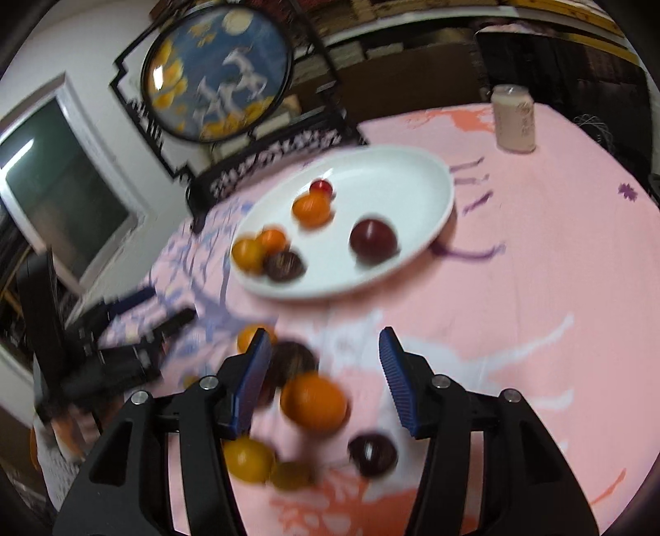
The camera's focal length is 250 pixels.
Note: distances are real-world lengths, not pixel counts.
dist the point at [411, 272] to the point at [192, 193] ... 47.6 cm
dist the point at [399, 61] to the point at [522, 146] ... 84.4 cm
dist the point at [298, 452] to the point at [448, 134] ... 46.4 cm
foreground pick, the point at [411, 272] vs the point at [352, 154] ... the point at [411, 272]
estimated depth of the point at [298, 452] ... 13.9 cm
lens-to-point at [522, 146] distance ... 23.7 cm
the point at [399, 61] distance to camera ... 74.0 cm
